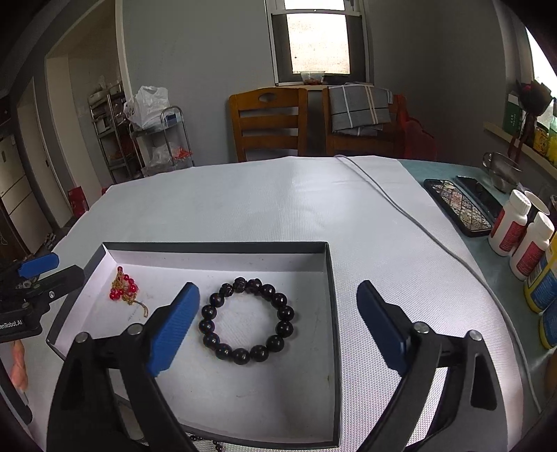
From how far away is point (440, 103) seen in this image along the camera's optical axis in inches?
26.58

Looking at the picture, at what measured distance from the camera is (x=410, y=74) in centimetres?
74.8

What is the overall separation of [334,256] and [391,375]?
0.14m

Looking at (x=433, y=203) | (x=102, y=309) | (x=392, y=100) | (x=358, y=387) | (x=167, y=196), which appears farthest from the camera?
(x=392, y=100)

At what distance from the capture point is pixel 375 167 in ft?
1.31

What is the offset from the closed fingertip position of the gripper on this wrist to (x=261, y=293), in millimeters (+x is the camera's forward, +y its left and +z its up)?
(64, 15, -25)

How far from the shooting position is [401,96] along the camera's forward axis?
0.73m

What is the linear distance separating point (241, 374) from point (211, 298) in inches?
3.00

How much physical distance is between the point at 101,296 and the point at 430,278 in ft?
1.32

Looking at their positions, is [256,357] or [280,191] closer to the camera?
[256,357]

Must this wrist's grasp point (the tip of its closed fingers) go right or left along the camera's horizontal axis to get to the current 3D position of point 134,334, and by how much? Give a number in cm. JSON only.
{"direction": "left", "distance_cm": 5.7}

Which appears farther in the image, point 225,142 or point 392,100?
point 225,142

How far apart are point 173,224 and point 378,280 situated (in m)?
0.30

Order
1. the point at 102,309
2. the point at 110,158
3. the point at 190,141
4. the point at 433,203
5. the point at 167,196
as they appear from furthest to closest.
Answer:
the point at 110,158 > the point at 190,141 > the point at 167,196 > the point at 433,203 > the point at 102,309

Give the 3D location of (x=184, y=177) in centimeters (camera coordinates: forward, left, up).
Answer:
(45.2, 21.0, 11.5)

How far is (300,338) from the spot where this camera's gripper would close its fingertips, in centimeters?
6.8

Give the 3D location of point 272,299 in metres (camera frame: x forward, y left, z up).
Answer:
(0.185, 0.003, -0.064)

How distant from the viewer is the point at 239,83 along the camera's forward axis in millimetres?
949

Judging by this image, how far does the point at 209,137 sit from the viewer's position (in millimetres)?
1143

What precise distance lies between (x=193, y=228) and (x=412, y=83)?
124.5 cm

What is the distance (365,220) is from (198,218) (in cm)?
24.7

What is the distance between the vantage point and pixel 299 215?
0.30m

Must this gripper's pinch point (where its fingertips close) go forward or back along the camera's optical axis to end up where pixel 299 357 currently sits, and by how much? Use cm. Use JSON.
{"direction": "forward", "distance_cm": 1.9}

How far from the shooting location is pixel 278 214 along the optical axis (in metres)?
0.31

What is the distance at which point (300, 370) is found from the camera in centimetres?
14.0

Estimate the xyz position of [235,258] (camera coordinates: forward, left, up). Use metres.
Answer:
(0.215, 0.042, -0.031)

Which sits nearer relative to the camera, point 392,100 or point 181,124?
point 392,100
